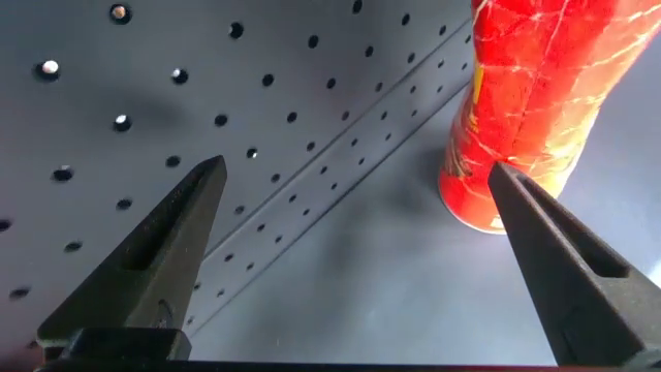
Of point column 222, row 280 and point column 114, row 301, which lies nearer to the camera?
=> point column 114, row 301
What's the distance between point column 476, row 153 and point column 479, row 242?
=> 6.6 cm
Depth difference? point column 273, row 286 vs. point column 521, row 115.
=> 9.0 cm
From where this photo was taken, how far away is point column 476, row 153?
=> 16.4 cm
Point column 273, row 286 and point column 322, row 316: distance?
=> 3.9 cm
